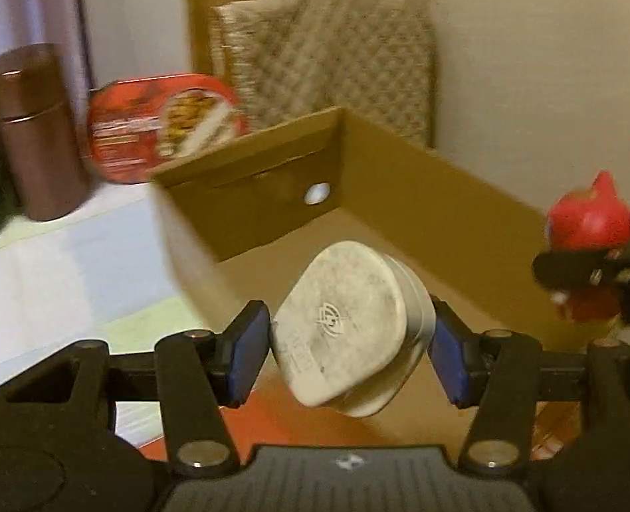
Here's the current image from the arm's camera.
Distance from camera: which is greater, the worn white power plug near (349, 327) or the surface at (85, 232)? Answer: the surface at (85, 232)
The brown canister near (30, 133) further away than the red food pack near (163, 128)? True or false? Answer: false
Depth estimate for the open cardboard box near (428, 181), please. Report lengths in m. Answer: approximately 0.428m
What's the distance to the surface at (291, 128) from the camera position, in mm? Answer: approximately 457mm
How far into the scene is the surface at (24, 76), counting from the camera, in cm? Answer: approximately 45.1cm
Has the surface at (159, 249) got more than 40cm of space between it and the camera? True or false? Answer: true
